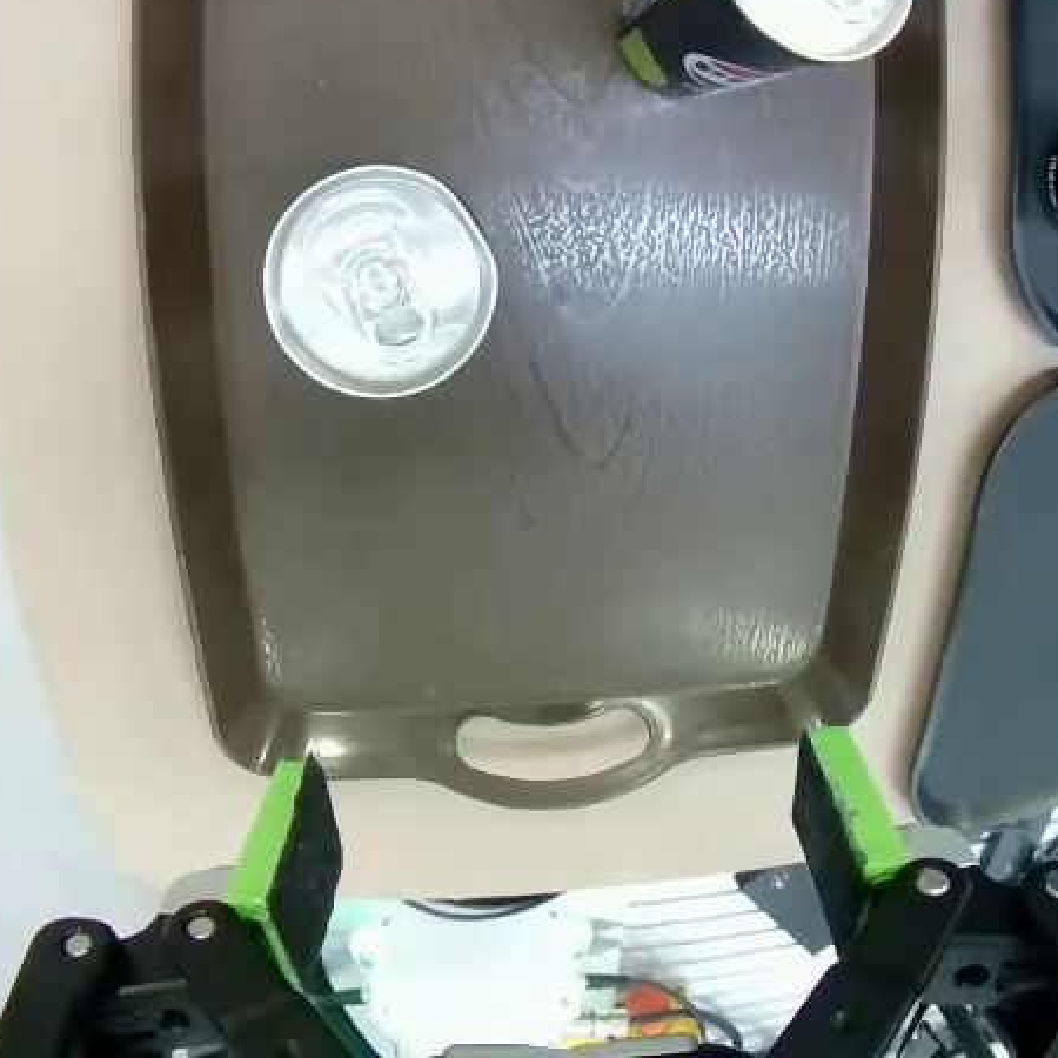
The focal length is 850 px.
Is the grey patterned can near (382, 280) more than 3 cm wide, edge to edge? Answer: Yep.
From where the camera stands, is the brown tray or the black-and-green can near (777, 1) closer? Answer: The black-and-green can.
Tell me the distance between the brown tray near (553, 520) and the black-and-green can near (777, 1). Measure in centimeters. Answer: Approx. 21.4 cm.
